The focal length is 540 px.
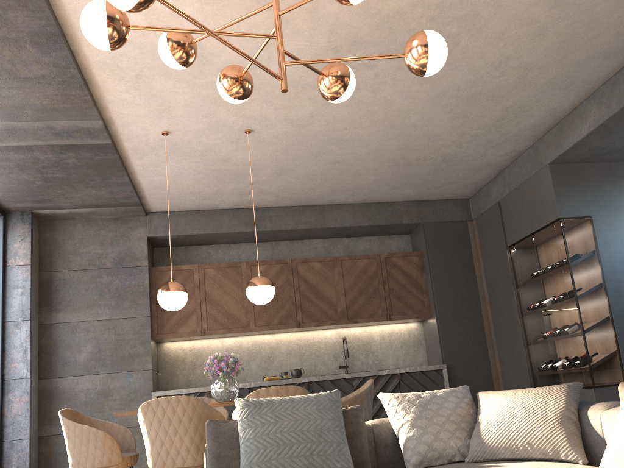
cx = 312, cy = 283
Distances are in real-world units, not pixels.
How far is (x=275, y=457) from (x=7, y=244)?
15.6ft

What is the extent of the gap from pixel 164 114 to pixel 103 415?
3.37 m

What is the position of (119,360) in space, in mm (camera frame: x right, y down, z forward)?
(-2139, 858, 5986)

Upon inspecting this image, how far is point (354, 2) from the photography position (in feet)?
7.36

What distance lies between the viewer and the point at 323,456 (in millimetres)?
2365

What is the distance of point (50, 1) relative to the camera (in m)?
3.02

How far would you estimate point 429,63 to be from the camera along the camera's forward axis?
7.60 feet

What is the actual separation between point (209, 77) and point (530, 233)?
369 centimetres

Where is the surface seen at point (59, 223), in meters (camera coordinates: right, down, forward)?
(-2.92, -0.69, 6.21)

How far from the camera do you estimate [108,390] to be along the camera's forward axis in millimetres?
5903

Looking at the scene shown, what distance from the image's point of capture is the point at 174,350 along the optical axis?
657cm

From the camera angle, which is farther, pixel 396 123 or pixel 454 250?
pixel 454 250

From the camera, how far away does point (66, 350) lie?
5.93 meters

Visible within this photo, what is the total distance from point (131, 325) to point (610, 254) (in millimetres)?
5053

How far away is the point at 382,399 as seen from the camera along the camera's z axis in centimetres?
284

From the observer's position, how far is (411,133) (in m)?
5.04

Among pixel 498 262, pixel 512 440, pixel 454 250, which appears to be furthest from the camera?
pixel 454 250

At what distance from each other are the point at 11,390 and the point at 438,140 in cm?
495

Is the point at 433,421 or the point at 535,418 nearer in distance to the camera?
the point at 535,418

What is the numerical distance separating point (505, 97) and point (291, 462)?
3.67 meters

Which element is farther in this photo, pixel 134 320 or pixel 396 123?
pixel 134 320

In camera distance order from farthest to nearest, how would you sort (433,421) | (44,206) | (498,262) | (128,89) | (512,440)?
(498,262) > (44,206) > (128,89) > (433,421) > (512,440)

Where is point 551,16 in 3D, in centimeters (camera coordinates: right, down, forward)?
(159, -177, 357)
